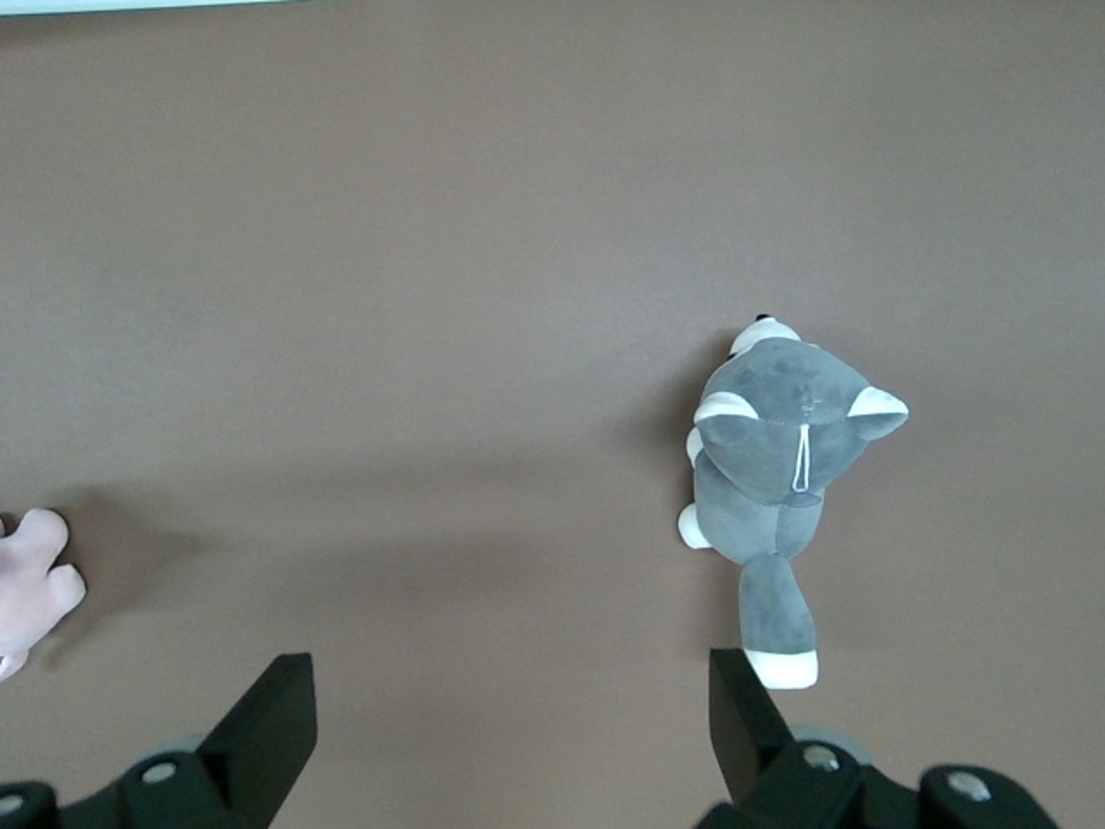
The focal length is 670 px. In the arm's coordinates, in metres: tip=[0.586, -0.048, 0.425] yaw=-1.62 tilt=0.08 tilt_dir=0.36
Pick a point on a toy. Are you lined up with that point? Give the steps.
Toy: pixel (788, 415)
Spot straight below the gripper: (556, 464)
Gap right in the image ≈ 0.156 m
Gap up in the image ≈ 0.049 m
Image right, in the arm's axes = (cos(yaw), sin(yaw)) = (cos(-1.62), sin(-1.62)) = (-0.049, -0.999)
Image up, in the arm's axes = (-sin(yaw), cos(yaw)) = (0.999, -0.049)
Move = gap right · image right + gap up · image up = 0.156 · (-0.049, -0.999) + 0.049 · (0.999, -0.049) = (0.041, -0.158) m
Goal = tip + move = (0.586, -0.048) + (0.041, -0.158) = (0.627, -0.206) m
Distance to move = √(0.041² + (-0.158)²) = 0.163 m
Lined up (within 0.02 m)? 0.163 ≥ 0.02, so no
